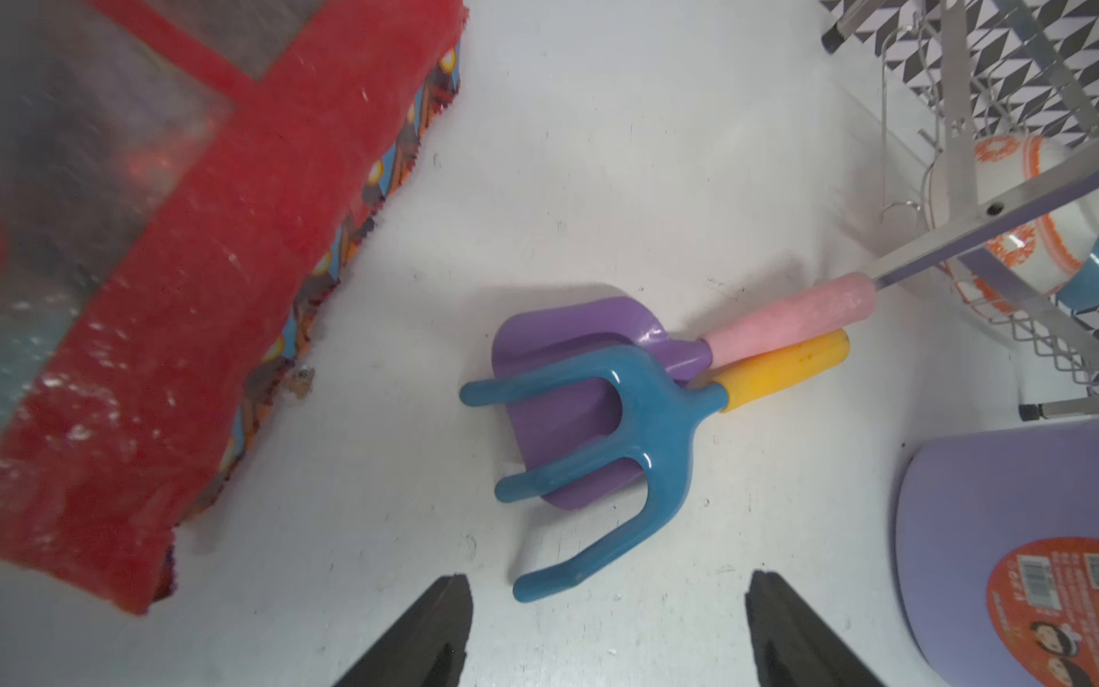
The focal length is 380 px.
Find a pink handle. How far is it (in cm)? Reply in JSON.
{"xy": [830, 306], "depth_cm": 20.8}
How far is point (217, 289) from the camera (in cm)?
9.5
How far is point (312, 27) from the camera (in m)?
0.111
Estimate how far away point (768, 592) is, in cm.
9.1
